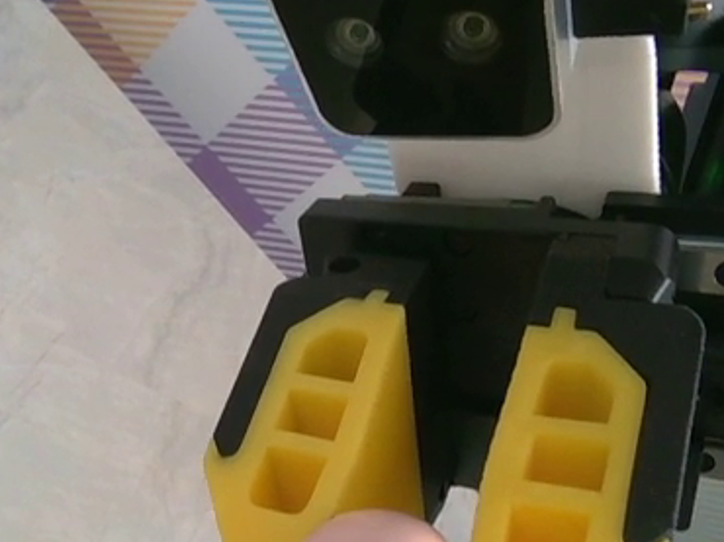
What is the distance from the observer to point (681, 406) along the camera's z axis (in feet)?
0.358

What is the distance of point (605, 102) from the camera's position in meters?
0.137

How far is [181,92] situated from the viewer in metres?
0.688

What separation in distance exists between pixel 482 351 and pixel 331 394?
0.045 metres

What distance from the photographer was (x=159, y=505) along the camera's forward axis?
0.408 meters

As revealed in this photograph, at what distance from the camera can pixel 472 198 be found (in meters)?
0.154

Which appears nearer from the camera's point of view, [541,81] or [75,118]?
[541,81]

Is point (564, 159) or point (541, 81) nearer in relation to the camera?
point (541, 81)

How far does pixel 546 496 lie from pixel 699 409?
61mm

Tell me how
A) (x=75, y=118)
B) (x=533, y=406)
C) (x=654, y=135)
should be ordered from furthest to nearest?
(x=75, y=118) → (x=654, y=135) → (x=533, y=406)

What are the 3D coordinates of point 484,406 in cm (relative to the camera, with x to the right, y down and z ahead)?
(2.6, 2.9, 16.5)

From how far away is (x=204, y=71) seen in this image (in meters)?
0.676

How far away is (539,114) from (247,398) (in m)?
0.066

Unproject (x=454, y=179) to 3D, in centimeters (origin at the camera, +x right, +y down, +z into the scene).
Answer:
(1.9, -1.8, 16.0)

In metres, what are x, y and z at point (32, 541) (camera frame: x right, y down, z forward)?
(-0.154, 0.125, 0.340)

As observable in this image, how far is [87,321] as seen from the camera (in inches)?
17.60

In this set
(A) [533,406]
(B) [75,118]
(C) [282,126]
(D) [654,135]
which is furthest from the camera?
(C) [282,126]

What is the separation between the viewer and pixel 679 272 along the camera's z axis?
14.5 centimetres

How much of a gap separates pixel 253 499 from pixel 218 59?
605mm

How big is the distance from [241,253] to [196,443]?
199mm

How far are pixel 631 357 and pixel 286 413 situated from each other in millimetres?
54

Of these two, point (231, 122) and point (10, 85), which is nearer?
point (10, 85)

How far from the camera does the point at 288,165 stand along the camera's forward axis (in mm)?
692
